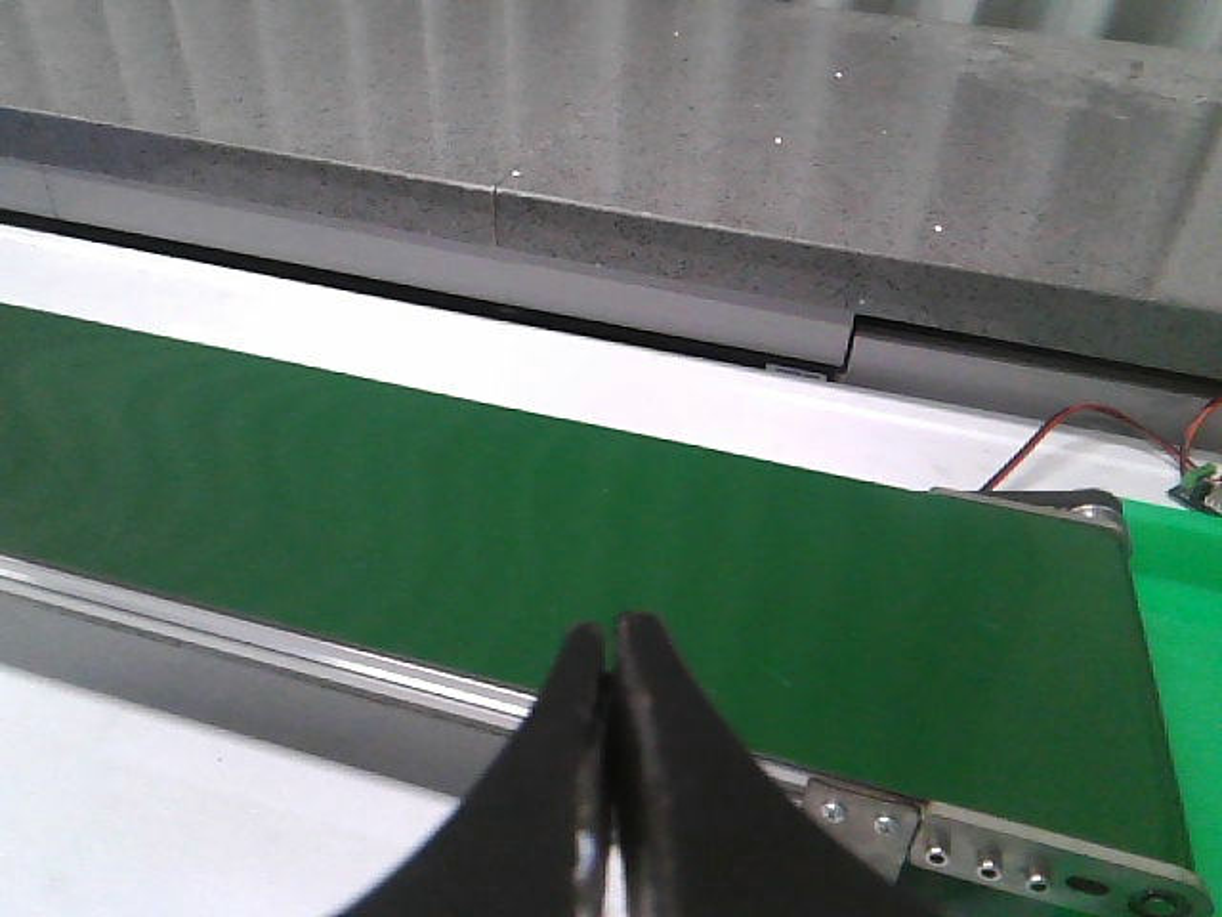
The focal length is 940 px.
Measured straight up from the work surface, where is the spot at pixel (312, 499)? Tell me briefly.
Its height is 6.9 cm.
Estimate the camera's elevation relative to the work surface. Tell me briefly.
The camera is at 32.3 cm.
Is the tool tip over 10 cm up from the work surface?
Yes
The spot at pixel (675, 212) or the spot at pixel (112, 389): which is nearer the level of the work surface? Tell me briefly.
The spot at pixel (112, 389) is lower.
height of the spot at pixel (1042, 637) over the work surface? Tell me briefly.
It's 6.9 cm up.
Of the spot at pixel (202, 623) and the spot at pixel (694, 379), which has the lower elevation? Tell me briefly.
The spot at pixel (694, 379) is lower.
